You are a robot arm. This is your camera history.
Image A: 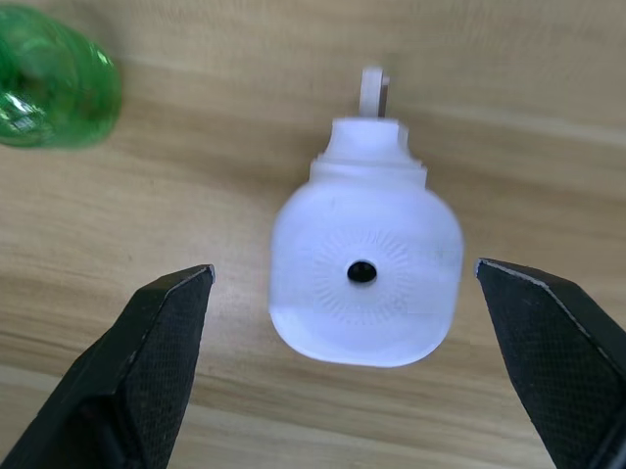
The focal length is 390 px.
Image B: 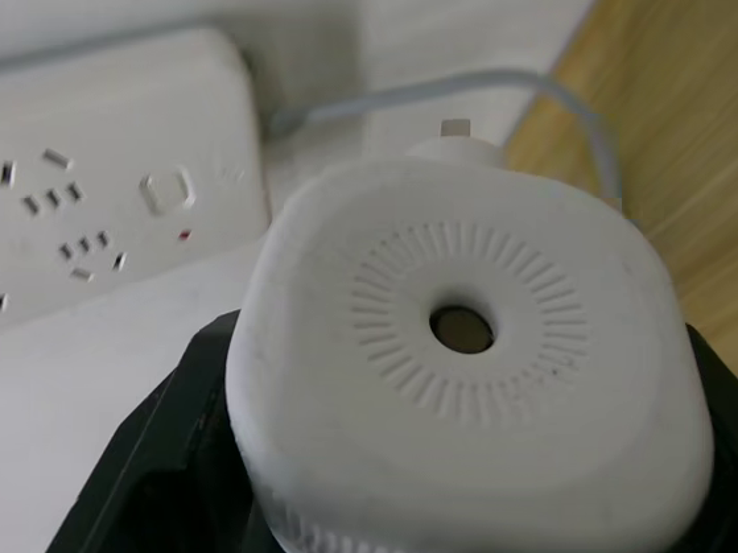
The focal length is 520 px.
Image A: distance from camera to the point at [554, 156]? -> around 13.4 cm
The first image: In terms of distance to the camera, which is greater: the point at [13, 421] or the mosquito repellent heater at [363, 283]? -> the point at [13, 421]
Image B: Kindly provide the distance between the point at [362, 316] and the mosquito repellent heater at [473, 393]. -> around 1.6 cm
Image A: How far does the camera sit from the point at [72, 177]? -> around 14.5 cm
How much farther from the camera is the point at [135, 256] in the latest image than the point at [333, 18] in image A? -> 6.4 cm
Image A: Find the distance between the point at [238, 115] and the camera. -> around 13.8 cm
